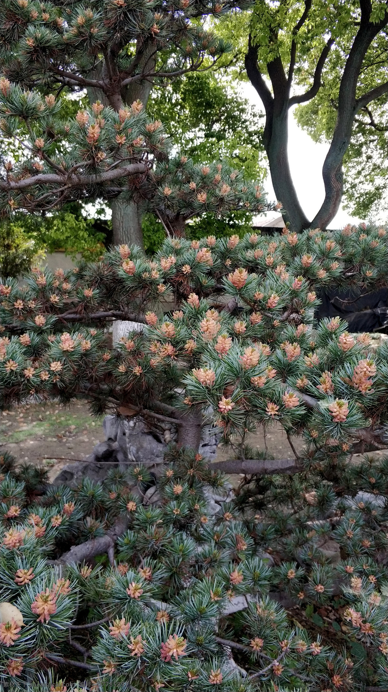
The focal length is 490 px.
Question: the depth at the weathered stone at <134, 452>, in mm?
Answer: I'd say 2240 millimeters.

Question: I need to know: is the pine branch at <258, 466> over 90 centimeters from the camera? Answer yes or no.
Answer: Yes.

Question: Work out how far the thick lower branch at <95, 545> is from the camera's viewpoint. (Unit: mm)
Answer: About 1393 millimeters.

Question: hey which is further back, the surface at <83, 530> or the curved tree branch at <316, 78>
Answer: I think the curved tree branch at <316, 78>.

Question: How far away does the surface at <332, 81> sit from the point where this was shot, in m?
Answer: Close to 5.341 meters.

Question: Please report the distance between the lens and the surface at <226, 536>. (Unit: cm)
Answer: Roughly 134.9 centimeters from the viewpoint.

